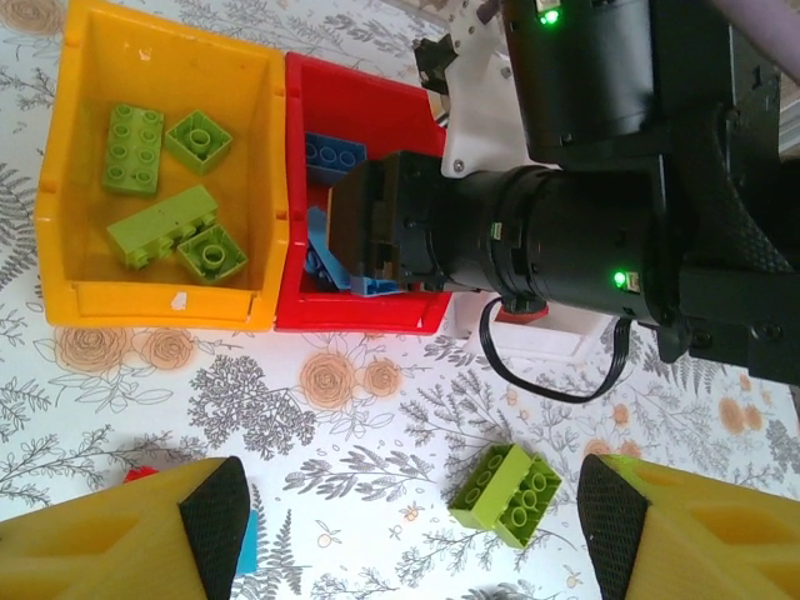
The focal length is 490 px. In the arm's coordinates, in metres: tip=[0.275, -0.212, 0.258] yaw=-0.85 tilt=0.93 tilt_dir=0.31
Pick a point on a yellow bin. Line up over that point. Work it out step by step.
Yellow bin: at (163, 303)
Going straight down, the gripper lands at: (223, 489)
Error right in the picture ≈ -0.051 m
Error up in the picture ≈ 0.099 m
Picture right, in the arm's axes = (cos(yaw), sin(yaw)) = (cos(-0.85), sin(-0.85)) = (0.660, -0.751)
Picture up, in the arm's axes = (-sin(yaw), cos(yaw)) = (0.751, 0.660)
Move = error right × picture right + error up × picture up = -0.051 × (0.660, -0.751) + 0.099 × (0.751, 0.660) = (0.041, 0.104) m
Target = tip + move = (0.275, -0.212) + (0.041, 0.104) = (0.316, -0.108) m
Distance to move = √(0.041² + 0.104²) = 0.112 m
Already lined up (within 0.02 m)? 0.112 ≥ 0.02, so no
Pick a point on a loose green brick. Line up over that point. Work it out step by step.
Loose green brick: at (506, 494)
Going straight down, the gripper lands at: (223, 489)
Error right in the picture ≈ 0.187 m
Error up in the picture ≈ -0.003 m
Picture right, in the arm's axes = (cos(yaw), sin(yaw)) = (cos(-0.85), sin(-0.85)) = (0.660, -0.751)
Picture up, in the arm's axes = (-sin(yaw), cos(yaw)) = (0.751, 0.660)
Move = error right × picture right + error up × picture up = 0.187 × (0.660, -0.751) + (-0.003) × (0.751, 0.660) = (0.121, -0.142) m
Target = tip + move = (0.275, -0.212) + (0.121, -0.142) = (0.396, -0.354) m
Distance to move = √(0.121² + (-0.142)²) = 0.187 m
Already lined up (within 0.02 m)? 0.187 ≥ 0.02, so no
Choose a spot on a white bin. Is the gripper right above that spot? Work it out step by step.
White bin: at (563, 340)
Going straight down, the gripper lands at: (223, 489)
Error right in the picture ≈ 0.244 m
Error up in the picture ≈ 0.113 m
Picture right, in the arm's axes = (cos(yaw), sin(yaw)) = (cos(-0.85), sin(-0.85)) = (0.660, -0.751)
Picture up, in the arm's axes = (-sin(yaw), cos(yaw)) = (0.751, 0.660)
Move = error right × picture right + error up × picture up = 0.244 × (0.660, -0.751) + 0.113 × (0.751, 0.660) = (0.246, -0.109) m
Target = tip + move = (0.275, -0.212) + (0.246, -0.109) = (0.521, -0.321) m
Distance to move = √(0.246² + (-0.109)²) = 0.269 m
Lined up (within 0.02 m)? 0.269 ≥ 0.02, so no
